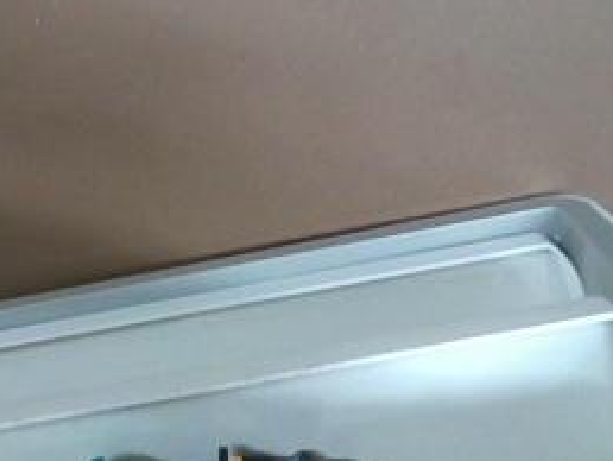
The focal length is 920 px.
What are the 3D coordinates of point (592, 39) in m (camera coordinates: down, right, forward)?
(-0.060, 0.088, 0.305)

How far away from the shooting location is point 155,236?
323 mm

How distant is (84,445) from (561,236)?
0.16 metres

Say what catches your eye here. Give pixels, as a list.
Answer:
- stacked drawers (193, 364)

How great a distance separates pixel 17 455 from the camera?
248 millimetres

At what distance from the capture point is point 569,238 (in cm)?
30.1

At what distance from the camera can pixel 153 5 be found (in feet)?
0.96

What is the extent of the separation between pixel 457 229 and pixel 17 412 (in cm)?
15.3

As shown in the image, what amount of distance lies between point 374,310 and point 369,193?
43mm

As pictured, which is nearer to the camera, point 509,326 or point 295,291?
point 509,326

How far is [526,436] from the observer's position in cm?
25.4

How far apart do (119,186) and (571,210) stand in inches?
5.84

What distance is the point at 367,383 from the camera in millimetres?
247

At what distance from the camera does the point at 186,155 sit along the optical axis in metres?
0.31

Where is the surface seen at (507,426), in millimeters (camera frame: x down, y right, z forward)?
(52, 52, 253)

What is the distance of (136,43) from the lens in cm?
29.8

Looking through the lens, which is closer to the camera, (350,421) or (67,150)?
(350,421)
